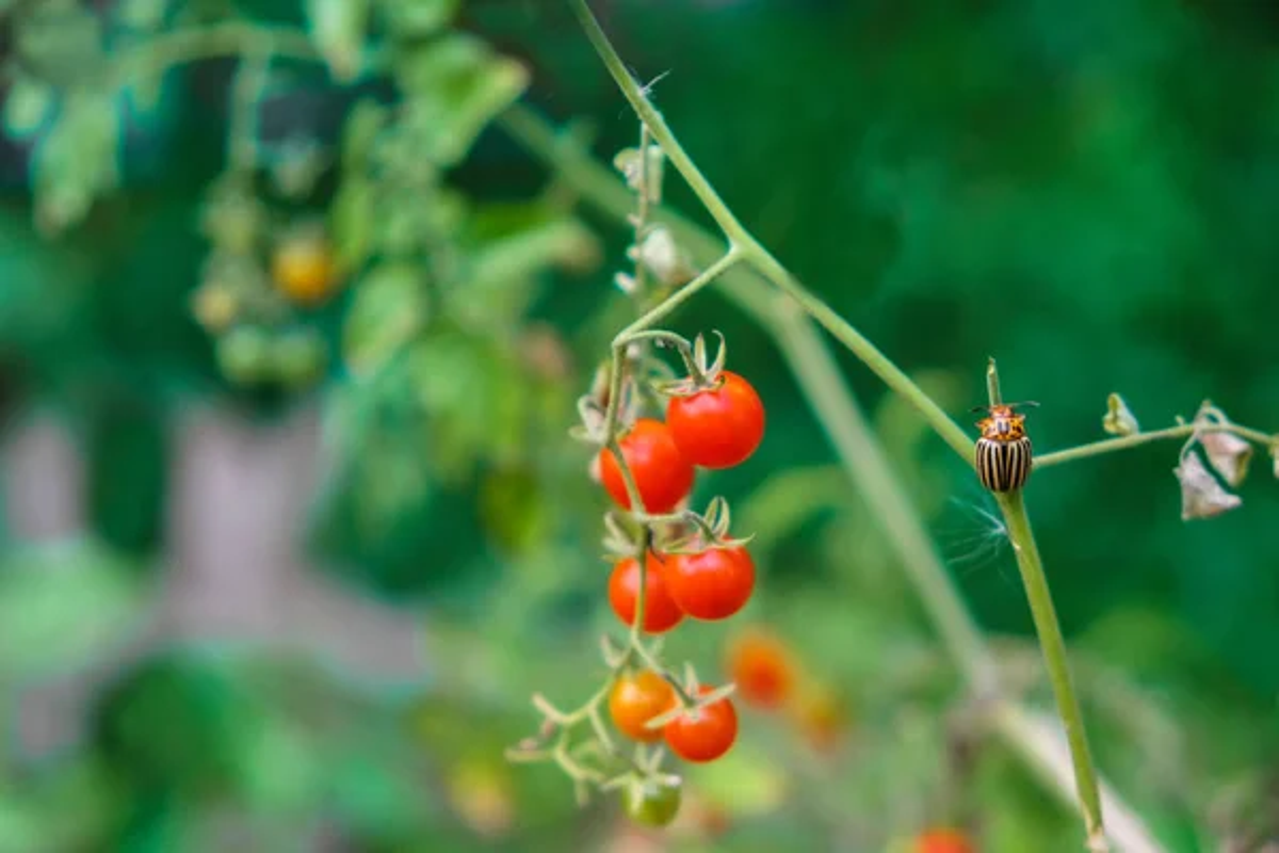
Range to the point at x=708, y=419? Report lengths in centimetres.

27 cm.

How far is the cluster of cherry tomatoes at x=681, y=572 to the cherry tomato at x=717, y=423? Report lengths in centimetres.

2 cm.

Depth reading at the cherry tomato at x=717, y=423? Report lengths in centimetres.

27 cm.

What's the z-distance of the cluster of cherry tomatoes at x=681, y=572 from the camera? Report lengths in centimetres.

28 cm.

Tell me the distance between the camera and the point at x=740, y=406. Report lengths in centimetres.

27 cm.

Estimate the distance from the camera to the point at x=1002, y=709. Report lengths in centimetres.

40 cm.

